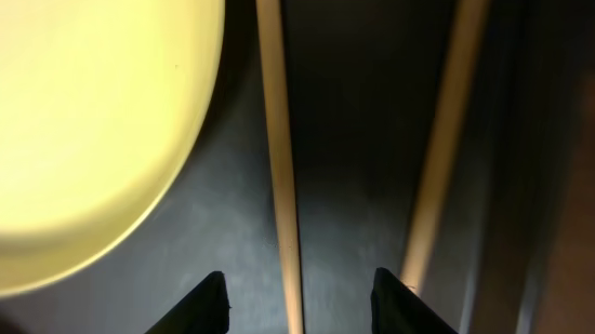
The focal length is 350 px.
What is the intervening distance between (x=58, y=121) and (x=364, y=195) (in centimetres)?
11.0

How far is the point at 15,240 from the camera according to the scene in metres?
0.13

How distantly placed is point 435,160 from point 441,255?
0.113 feet

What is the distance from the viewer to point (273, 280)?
0.423 ft

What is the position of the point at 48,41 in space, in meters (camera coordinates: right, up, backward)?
(-0.084, 0.042, -0.117)

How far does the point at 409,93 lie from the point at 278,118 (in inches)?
1.73

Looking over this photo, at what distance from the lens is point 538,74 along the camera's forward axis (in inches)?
4.55

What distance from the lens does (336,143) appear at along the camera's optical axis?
0.12 m

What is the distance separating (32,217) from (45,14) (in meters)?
0.07

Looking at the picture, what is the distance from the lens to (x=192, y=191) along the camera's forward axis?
0.12 m

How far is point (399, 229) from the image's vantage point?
0.12 m

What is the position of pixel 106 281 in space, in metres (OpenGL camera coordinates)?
(-0.073, -0.044, -0.133)

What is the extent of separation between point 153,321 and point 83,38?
10.6 centimetres

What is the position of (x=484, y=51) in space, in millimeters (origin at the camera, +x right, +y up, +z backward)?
(61, 38, -115)

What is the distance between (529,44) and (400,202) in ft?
0.21

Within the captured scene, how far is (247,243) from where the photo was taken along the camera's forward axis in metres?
0.13

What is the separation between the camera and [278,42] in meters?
0.12

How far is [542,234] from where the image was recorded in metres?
0.12
